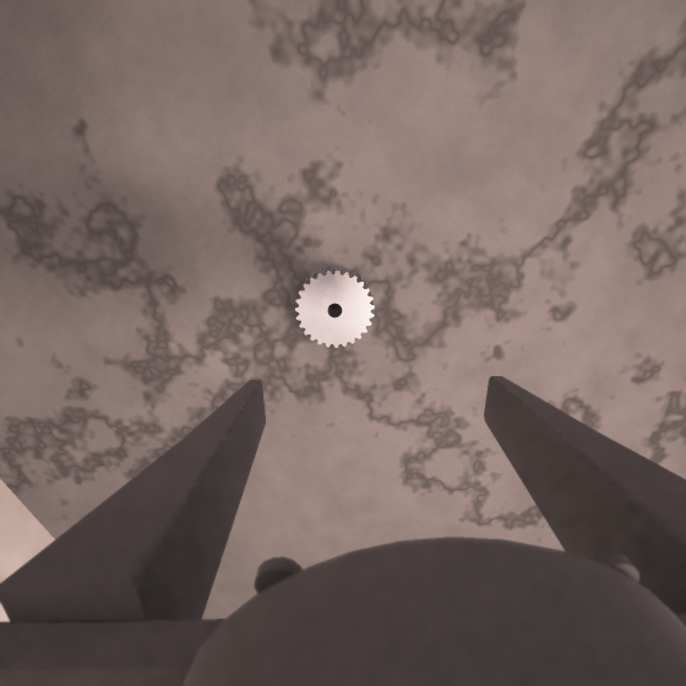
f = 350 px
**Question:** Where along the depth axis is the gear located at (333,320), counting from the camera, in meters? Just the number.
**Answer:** 0.223

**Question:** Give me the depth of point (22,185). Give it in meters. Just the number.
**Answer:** 0.215

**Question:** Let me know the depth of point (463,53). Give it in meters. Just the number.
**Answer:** 0.194

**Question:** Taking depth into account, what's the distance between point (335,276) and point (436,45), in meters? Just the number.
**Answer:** 0.138

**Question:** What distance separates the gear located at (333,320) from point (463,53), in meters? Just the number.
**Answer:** 0.167

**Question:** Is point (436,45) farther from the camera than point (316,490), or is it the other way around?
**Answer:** point (316,490)

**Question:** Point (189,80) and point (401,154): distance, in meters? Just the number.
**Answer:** 0.128

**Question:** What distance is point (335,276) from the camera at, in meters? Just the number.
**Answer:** 0.214

